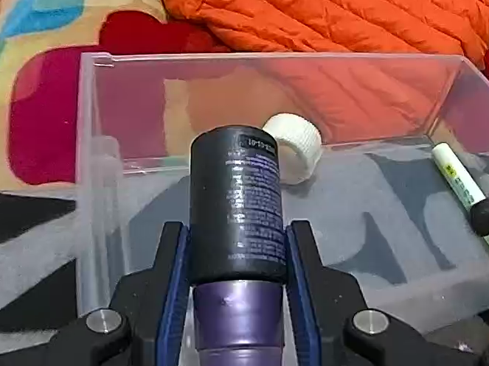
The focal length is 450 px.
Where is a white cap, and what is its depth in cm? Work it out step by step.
Pixel: (298, 140)
Edge pixels: (285, 113), (308, 177)
Apparent size = √((308 − 285)² + (177 − 113)²) = 68 px
Real size ≈ 4.0 cm
Distance = focal length × real size / apparent size = 450 × 4.0 / 68 = 26.5 cm
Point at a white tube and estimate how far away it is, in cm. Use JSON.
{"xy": [462, 183], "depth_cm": 28.1}
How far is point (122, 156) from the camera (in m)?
0.28
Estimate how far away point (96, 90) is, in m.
0.23
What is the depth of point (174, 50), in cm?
47.9
